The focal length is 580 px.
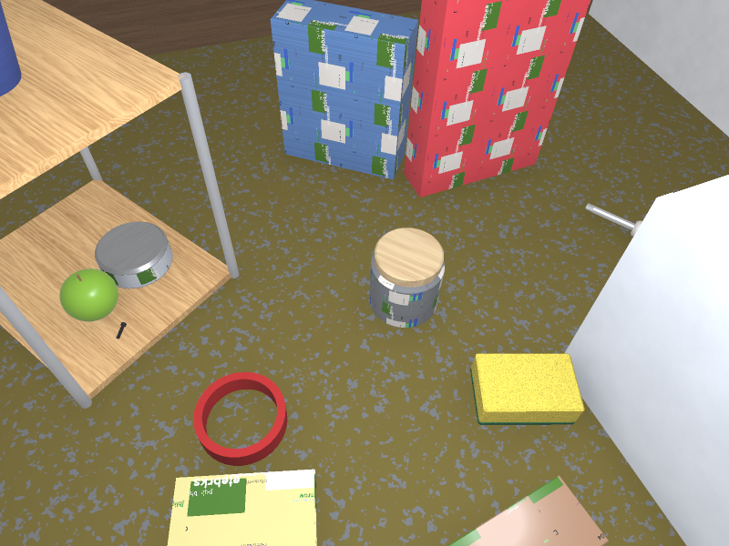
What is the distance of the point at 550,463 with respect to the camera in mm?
588

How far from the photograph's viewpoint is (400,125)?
77.7cm

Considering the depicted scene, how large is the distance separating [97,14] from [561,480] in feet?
8.790

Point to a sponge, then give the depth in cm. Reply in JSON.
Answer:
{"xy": [526, 389], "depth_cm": 59.9}

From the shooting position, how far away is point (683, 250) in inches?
17.36

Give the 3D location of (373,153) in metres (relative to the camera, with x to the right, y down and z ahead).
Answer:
(0.012, -0.169, 0.813)

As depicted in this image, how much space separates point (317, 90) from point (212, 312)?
0.320 meters

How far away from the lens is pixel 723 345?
1.421 ft

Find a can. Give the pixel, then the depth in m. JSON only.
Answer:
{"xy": [134, 254], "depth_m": 0.686}

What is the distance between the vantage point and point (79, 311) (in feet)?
2.073

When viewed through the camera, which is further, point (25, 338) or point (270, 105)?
point (270, 105)

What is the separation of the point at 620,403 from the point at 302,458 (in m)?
0.322

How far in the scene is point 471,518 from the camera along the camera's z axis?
0.554 m

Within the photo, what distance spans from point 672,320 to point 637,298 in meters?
0.038

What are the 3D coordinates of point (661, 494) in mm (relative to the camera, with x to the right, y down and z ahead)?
(286, 214, 556)

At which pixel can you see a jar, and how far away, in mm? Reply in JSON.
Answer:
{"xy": [405, 277], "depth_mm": 612}

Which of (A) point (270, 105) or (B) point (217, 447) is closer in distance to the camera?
(B) point (217, 447)

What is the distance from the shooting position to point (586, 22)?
1.130 meters

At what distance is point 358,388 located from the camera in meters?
0.635

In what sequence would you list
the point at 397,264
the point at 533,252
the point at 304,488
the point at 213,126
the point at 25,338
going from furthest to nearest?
the point at 213,126
the point at 533,252
the point at 397,264
the point at 304,488
the point at 25,338
